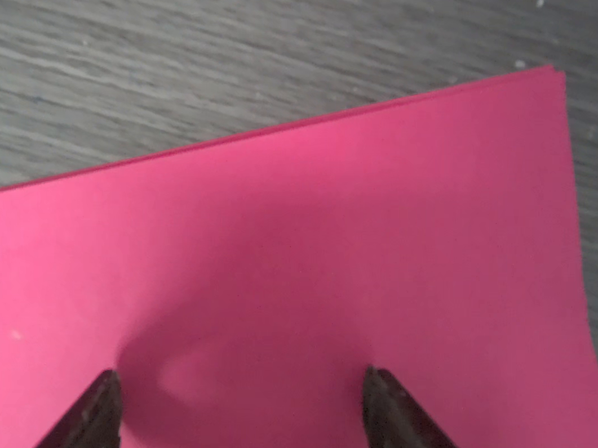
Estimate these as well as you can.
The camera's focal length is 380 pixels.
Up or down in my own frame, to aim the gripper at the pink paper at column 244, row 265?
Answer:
up
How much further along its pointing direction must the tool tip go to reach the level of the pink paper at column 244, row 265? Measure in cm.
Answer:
0.9 centimeters
